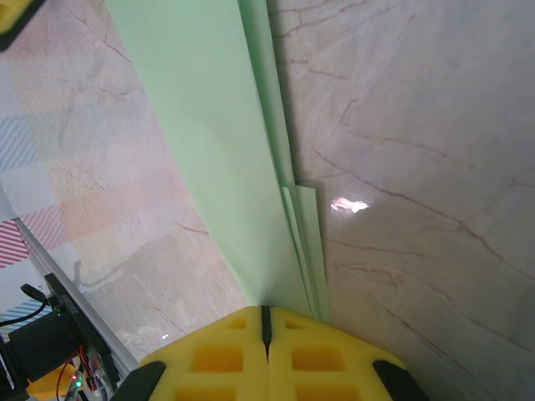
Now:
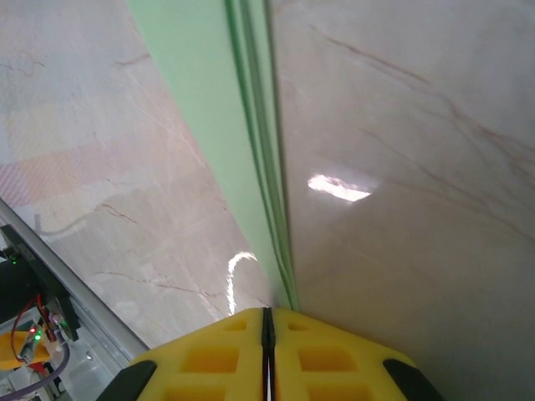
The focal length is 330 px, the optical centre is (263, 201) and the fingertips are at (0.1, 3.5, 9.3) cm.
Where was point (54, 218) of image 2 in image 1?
[93, 266]
